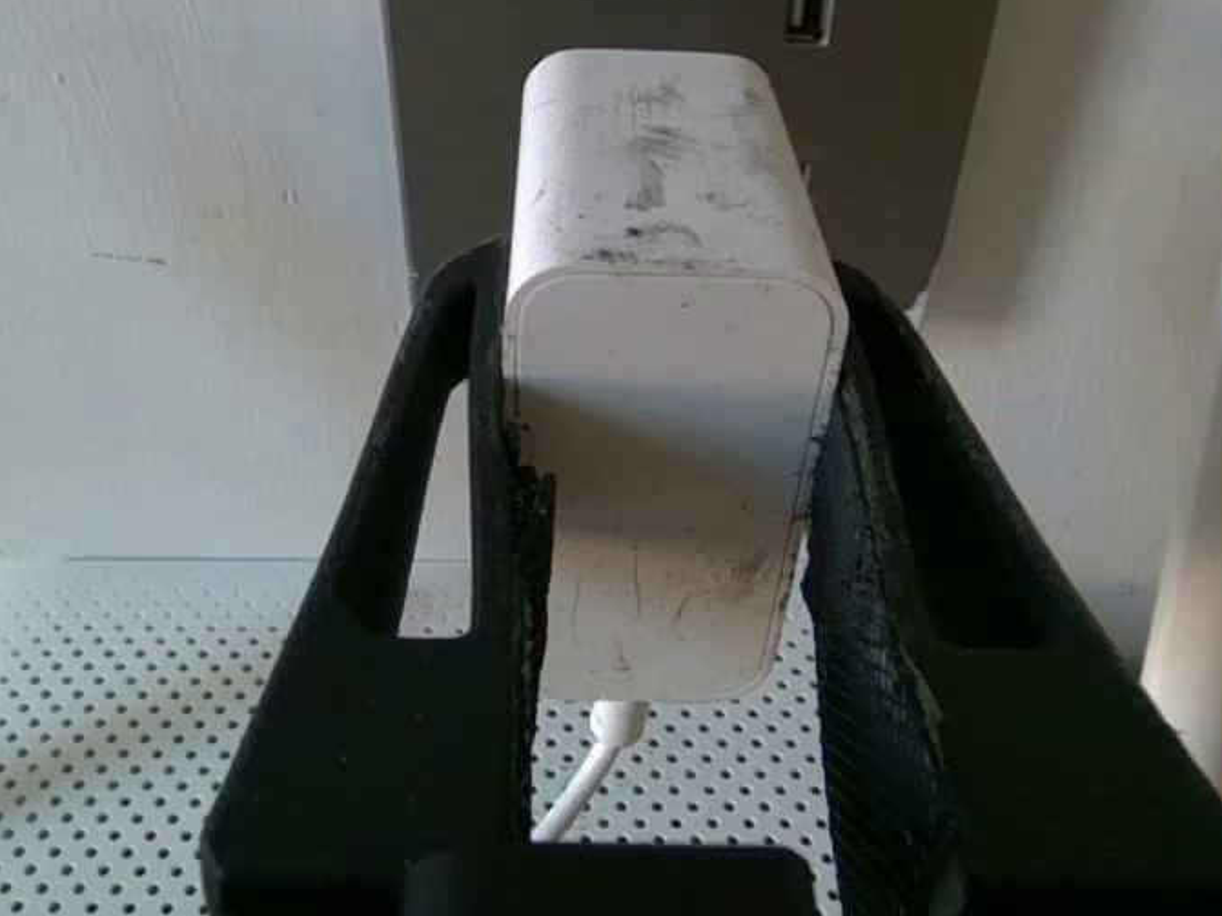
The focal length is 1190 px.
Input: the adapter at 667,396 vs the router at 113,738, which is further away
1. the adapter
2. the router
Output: 2
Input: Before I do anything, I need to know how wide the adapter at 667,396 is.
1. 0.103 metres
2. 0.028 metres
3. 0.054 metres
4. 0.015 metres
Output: 2
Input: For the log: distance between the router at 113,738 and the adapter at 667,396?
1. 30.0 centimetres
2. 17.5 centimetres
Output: 2
